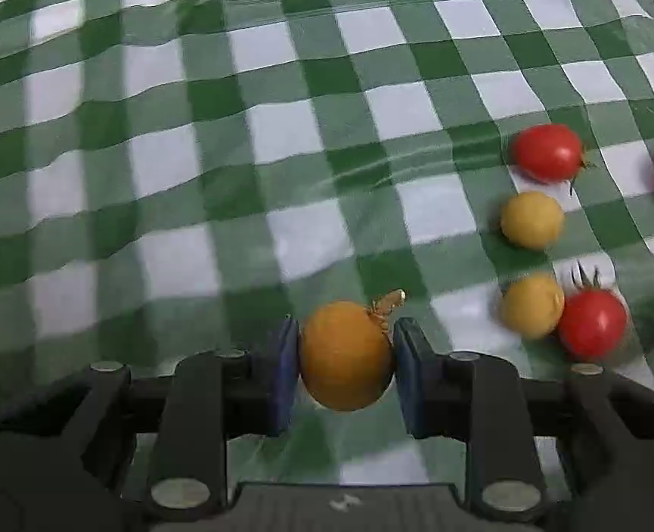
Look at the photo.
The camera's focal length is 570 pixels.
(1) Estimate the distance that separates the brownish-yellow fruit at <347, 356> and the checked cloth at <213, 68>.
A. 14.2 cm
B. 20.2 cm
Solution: B
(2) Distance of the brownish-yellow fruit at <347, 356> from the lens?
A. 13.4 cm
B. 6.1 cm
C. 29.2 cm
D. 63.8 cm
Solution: A
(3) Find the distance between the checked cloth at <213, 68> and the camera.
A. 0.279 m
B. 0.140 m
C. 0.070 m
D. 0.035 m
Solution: A
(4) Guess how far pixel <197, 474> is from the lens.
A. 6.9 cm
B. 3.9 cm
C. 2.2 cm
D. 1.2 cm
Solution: A
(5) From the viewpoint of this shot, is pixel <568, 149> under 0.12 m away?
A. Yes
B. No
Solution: B
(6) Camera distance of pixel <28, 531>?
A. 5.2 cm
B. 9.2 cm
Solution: A
